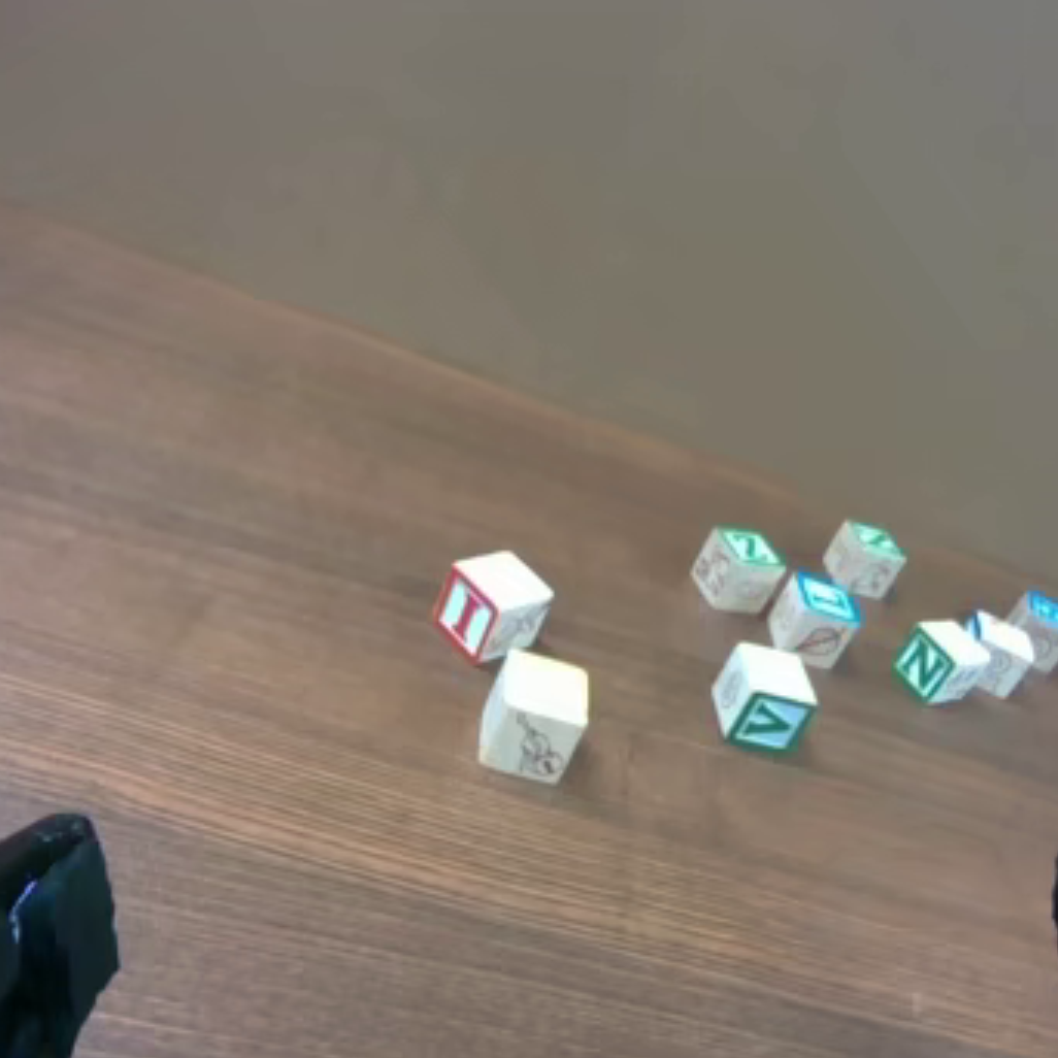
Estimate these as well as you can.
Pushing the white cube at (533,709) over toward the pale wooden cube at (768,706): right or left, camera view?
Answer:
right
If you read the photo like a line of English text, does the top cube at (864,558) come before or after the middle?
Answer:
after
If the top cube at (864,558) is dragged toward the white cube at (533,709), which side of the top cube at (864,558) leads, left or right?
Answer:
left
